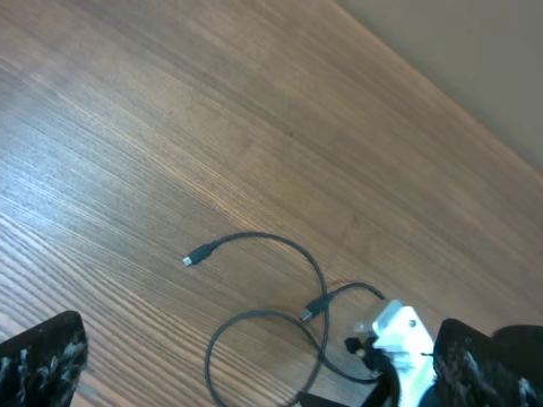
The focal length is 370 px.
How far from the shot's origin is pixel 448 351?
0.297 feet

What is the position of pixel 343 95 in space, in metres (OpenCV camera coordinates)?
(0.102, -0.154, 0.524)

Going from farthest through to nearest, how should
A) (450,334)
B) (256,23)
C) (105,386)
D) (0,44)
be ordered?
(256,23)
(0,44)
(105,386)
(450,334)

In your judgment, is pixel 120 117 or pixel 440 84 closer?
pixel 120 117

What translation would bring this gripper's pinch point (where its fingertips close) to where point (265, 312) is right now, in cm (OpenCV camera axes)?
(-0.5, 8.7, 31.0)

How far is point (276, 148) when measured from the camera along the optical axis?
0.464 m

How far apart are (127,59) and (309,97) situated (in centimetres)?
23.4

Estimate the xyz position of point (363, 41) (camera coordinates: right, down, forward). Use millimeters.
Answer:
(141, -249, 565)

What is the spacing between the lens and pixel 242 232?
0.421m

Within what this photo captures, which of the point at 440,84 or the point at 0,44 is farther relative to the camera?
the point at 440,84

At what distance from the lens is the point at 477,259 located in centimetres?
54.3

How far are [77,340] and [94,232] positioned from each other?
30.2 cm

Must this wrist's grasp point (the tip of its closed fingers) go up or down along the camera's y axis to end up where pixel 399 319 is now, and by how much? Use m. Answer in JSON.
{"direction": "down", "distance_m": 0.056}

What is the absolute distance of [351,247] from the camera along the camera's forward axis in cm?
46.9

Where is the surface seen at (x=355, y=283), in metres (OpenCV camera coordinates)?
(0.105, 0.099, 0.459)

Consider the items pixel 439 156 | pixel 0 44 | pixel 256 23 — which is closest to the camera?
pixel 0 44

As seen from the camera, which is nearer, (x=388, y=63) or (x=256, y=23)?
(x=256, y=23)

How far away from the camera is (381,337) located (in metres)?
0.274

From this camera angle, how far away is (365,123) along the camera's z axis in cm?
52.6

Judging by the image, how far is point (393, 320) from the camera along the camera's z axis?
0.282m

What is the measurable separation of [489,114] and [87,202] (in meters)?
0.616

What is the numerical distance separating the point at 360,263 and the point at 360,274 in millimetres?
13

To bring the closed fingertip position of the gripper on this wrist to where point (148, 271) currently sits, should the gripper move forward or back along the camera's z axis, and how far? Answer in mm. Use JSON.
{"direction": "forward", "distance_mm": 279}

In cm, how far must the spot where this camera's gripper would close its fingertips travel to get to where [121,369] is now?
31.3

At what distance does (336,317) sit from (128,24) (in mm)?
428

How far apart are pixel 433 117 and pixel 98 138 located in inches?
19.05

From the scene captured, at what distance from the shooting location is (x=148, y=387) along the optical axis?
1.149 ft
